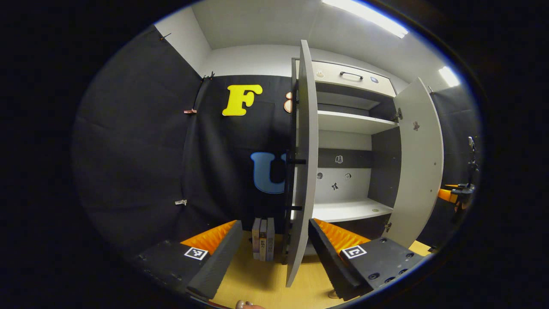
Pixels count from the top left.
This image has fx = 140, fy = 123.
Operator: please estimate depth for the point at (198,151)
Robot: 0.859 metres
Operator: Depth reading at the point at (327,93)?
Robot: 0.568 metres
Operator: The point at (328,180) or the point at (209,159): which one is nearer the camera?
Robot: the point at (328,180)
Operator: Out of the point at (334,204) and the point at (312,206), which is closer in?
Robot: the point at (312,206)
